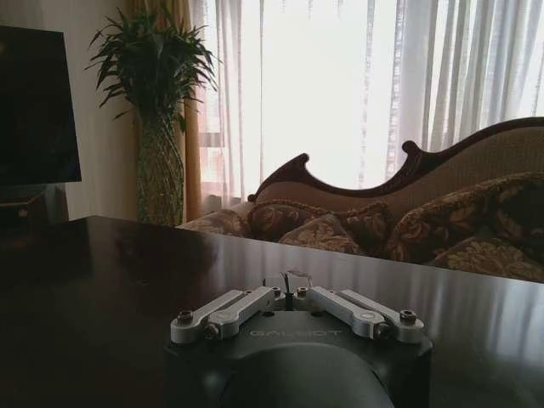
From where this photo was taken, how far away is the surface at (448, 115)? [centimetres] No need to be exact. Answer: Around 203 cm.
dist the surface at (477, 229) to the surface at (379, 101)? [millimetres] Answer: They're about 1165 mm apart.
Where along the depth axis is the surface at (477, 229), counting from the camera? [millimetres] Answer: Roughly 1291 mm from the viewpoint.
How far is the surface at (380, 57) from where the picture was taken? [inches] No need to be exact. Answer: Close to 83 in.
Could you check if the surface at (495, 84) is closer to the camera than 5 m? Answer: Yes.
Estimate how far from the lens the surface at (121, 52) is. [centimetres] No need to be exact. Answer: 189 cm from the camera.
